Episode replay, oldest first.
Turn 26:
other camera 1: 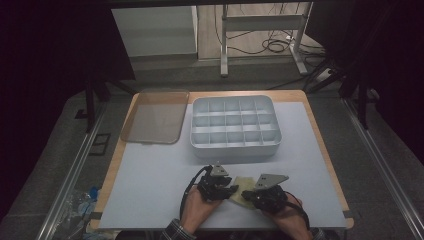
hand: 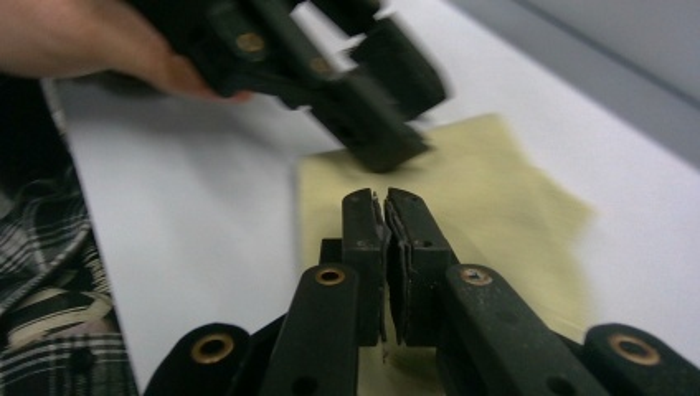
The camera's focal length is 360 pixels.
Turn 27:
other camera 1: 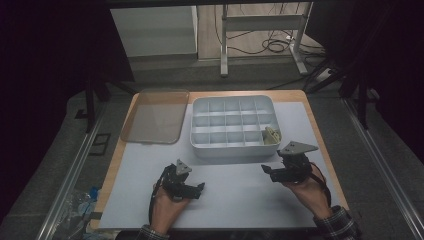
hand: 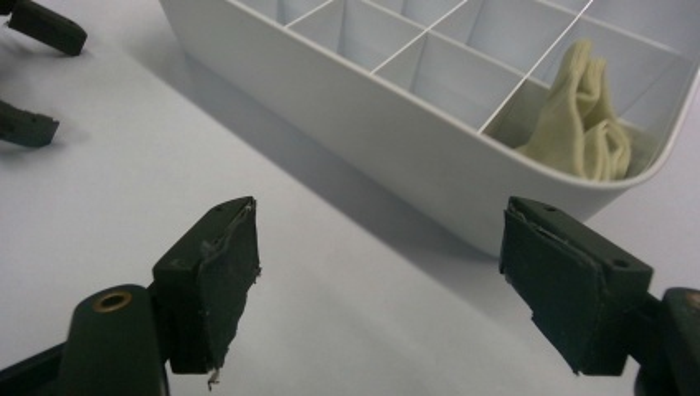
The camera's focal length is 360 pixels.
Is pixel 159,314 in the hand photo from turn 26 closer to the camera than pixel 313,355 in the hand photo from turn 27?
Yes.
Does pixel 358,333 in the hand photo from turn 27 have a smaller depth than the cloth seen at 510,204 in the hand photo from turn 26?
No.
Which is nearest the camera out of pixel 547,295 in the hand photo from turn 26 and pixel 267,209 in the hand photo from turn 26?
pixel 547,295 in the hand photo from turn 26
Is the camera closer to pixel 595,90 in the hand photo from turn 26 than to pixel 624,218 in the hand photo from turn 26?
No.
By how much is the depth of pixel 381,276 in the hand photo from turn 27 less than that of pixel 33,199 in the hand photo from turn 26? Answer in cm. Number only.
6
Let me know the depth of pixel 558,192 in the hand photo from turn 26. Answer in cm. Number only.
13
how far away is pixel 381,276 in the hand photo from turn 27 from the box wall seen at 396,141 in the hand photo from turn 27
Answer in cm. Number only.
7
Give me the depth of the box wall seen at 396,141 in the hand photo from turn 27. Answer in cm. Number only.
17
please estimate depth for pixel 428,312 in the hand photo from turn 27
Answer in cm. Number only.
17
